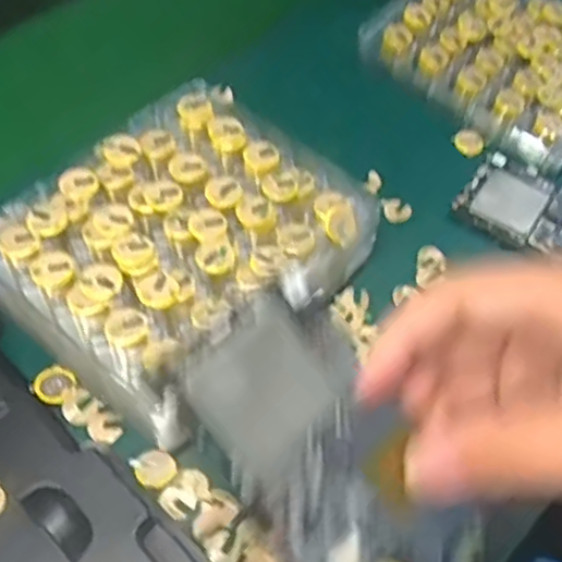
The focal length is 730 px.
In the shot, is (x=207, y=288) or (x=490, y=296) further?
(x=207, y=288)

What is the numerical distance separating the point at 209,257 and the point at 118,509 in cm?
12.8

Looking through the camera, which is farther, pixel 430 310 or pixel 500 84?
pixel 500 84

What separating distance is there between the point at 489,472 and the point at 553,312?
58mm

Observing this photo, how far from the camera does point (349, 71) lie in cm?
60.2

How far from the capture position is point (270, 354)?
24.6 centimetres

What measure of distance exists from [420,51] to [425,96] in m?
0.03

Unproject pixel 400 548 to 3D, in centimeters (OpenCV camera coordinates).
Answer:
(4.1, 9.1, 24.6)

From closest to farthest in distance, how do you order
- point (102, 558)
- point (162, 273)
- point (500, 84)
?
point (102, 558) < point (162, 273) < point (500, 84)

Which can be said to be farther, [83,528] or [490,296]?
[83,528]

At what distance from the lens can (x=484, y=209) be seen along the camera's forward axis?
1.529 ft

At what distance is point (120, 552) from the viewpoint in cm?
32.9

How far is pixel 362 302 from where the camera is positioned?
0.43m

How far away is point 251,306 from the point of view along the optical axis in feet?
0.81

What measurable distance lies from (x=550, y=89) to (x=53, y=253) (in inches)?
13.78

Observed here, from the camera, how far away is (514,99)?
0.50m

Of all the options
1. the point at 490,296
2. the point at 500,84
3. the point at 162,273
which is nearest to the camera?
the point at 490,296

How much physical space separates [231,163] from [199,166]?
0.03 meters

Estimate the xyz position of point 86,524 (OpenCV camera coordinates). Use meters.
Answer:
(-0.088, 0.110, 0.337)

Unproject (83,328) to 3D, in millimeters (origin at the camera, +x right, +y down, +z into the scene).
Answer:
(-94, 23, 359)

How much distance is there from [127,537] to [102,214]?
162 millimetres

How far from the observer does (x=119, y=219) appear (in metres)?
0.39

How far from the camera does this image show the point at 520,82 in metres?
0.51
